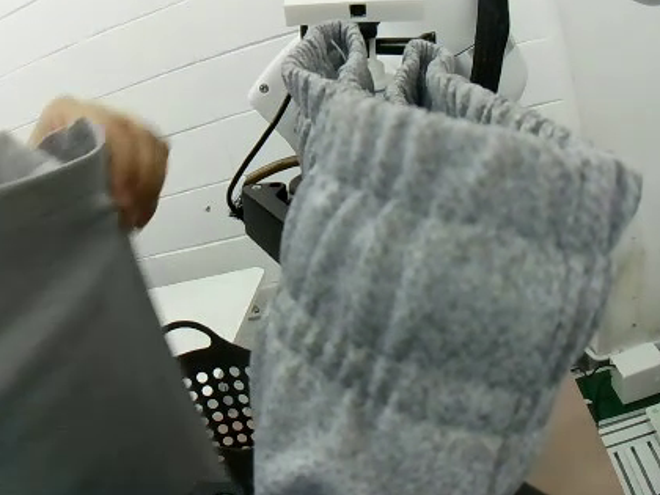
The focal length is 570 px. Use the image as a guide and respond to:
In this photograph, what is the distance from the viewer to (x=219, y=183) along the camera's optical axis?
175.6 centimetres

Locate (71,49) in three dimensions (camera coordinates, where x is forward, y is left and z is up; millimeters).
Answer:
(1629, 831, 641)

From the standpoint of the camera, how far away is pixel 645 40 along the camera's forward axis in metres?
1.483

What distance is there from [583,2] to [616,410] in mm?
1224

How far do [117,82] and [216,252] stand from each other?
0.641 meters

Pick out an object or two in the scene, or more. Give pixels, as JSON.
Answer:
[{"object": "bunched waistband", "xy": [420, 321]}]

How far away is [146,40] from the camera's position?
1.618 meters

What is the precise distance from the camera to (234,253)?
1.834 m

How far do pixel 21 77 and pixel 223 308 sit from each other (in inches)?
44.85

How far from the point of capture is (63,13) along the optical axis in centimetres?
159.1

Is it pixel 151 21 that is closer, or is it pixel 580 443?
pixel 580 443

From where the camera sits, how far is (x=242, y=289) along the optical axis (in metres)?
1.338

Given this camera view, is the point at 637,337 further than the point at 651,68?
Yes

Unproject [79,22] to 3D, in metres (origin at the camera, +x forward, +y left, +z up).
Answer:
(1.601, 0.798, 0.722)

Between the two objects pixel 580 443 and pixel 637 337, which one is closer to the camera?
pixel 580 443

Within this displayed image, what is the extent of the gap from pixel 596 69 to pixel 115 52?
1.489m

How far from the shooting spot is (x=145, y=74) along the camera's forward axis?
1.654 m

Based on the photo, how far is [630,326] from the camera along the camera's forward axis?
6.008ft
